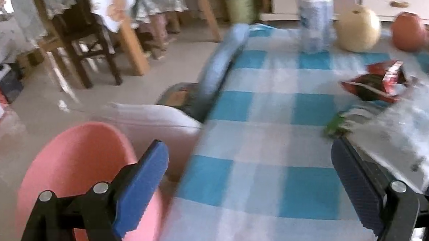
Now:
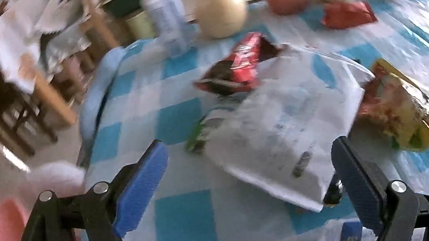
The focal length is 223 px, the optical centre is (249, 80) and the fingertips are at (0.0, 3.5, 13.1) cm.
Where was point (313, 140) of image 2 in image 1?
[427, 149]
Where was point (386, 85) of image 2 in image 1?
out of view
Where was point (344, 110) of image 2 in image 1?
out of view
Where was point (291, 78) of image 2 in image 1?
[420, 103]
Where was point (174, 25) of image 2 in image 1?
[321, 26]
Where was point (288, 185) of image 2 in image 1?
[406, 175]
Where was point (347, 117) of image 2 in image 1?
out of view
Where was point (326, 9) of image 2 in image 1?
out of view
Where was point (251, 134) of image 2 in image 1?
[391, 134]
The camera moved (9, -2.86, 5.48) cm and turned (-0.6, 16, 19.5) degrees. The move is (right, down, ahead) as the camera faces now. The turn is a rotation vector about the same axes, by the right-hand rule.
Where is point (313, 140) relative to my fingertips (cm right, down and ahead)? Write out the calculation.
Same point in image 1: (427, 149)
Lens distortion: noticeable, but triangulation still works here
Corrected for the turn = (427, 149) rotated by (0.6, -16, -19.5) degrees = (352, 92)
Disparity in y = 92 − 140 = -48 px
Pixels from centre = 92 − 80 = 12 px
Depth = (focal length × move down − pixels from centre × move ahead) / disparity = (223 × (-2.86) − 12 × 5.48) / (-48) = (-637.78 − 65.76) / (-48) = -703.54 / (-48) = 14.7 cm
Right of the camera ≈ 4.5 cm
Down from the camera ≈ 4.2 cm
Offset = (right, down, depth) − fingertips = (4.5, 4.2, 14.7) − (0.0, 3.5, 13.1) = (4.5, 0.7, 1.6) cm
Between the fingers? maybe
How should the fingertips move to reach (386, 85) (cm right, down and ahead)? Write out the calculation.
Same point in image 1: out of view, so can't triangulate
Depth ≈ 16.2 cm
Right of the camera ≈ 11.5 cm
Down from the camera ≈ 0.5 cm
Offset = (right, down, depth) − fingertips = (11.5, 0.5, 16.2) − (0.0, 3.5, 13.1) = (11.5, -3.0, 3.1) cm
Between the fingers? no
